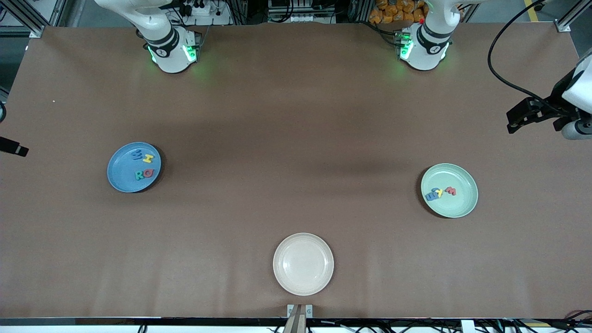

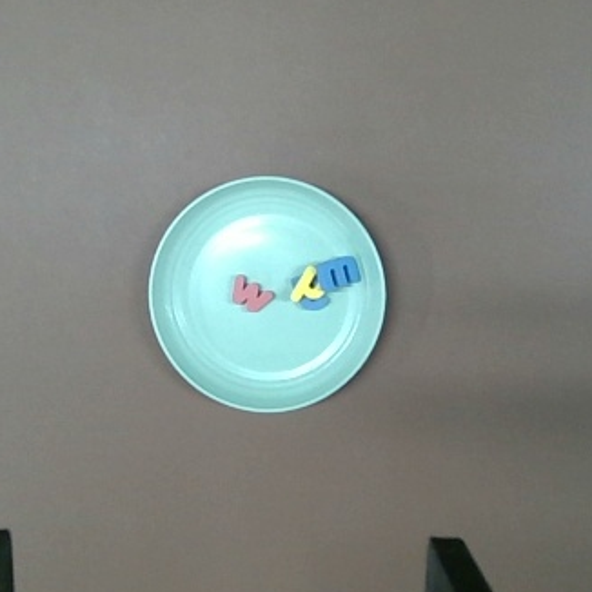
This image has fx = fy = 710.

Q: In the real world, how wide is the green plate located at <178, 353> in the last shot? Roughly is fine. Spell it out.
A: twenty centimetres
